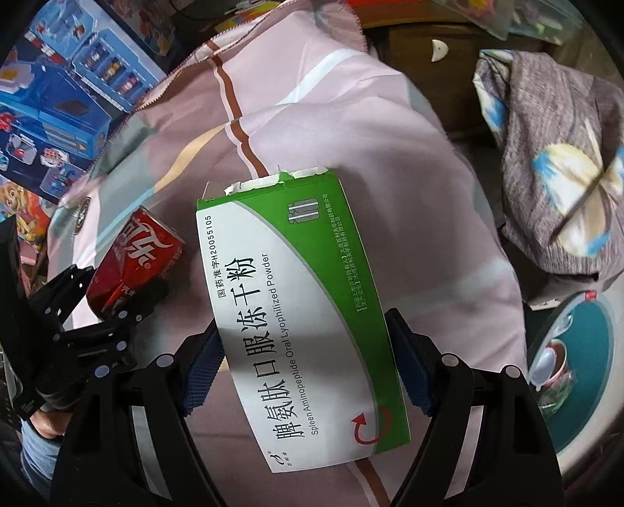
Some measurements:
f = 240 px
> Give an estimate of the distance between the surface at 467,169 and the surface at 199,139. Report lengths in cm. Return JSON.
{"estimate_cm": 23.6}
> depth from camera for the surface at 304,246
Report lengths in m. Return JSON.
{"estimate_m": 0.102}
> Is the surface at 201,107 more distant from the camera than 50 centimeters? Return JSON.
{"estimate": false}
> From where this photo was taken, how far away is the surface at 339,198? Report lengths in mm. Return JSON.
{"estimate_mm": 108}
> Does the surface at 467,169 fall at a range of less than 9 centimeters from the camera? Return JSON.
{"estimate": false}
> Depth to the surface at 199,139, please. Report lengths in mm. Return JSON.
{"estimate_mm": 204}
